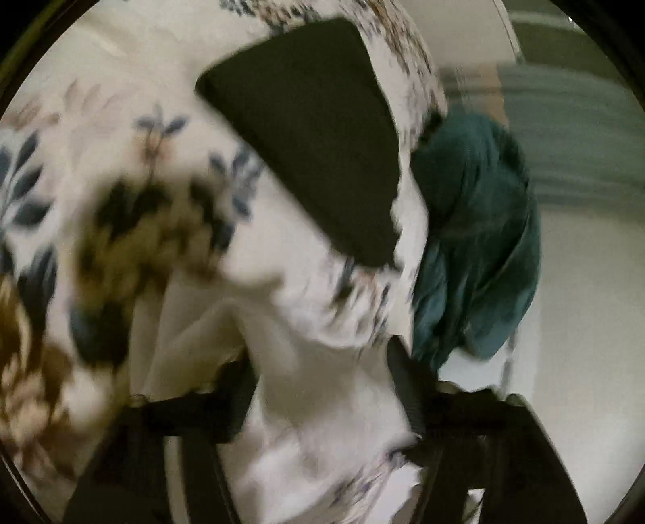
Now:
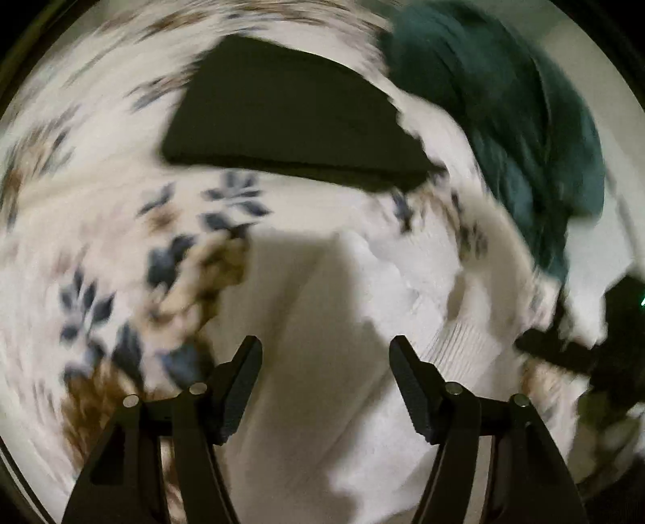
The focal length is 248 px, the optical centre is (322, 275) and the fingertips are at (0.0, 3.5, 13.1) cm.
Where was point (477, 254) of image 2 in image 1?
[373, 343]
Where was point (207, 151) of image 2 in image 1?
[242, 111]
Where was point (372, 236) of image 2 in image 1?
[311, 292]
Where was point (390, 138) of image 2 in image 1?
[379, 215]
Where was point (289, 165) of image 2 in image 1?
[295, 183]
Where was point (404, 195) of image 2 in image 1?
[353, 266]
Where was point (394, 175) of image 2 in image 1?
[362, 250]
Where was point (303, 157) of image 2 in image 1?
[311, 186]
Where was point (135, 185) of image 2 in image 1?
[155, 87]
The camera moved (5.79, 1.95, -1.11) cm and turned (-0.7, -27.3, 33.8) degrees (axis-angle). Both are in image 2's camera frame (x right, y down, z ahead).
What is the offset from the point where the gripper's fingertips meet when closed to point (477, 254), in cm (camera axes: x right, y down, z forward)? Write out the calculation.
In image 1: (373, 343)
Lens distortion: too large to triangulate
Estimated depth: about 28.4 cm
Right of the camera: about 20.7 cm
Down from the camera: about -2.8 cm
From the fingertips = (right, down, depth) - fingertips = (20.7, -2.8, 28.4) - (0.0, 3.5, 13.1) = (20.7, -6.3, 15.3) cm
Between the fingers? no
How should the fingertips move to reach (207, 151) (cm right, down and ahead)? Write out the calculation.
In image 1: (242, 111)
Lens distortion: large, but it mostly cancels out here
Corrected for the turn = (242, 111) rotated by (0.7, 27.3, -33.8) degrees = (286, 158)
Parallax in x = 286 - 207 = 79 px
Pixels from centre = 286 - 322 = -36 px
Depth = (focal length * move right - pixels from centre * move ahead) / parallax = (248 * 5.79 - (-36) * (-1.11)) / 79 = (1435.92 - 39.96) / 79 = 1395.96 / 79 = 17.7 cm
Right of the camera: about -9.9 cm
Down from the camera: about -10.7 cm
From the fingertips = (right, down, depth) - fingertips = (-9.9, -10.7, 17.7) - (0.0, 3.5, 13.1) = (-9.9, -14.2, 4.6) cm
Between the fingers? no
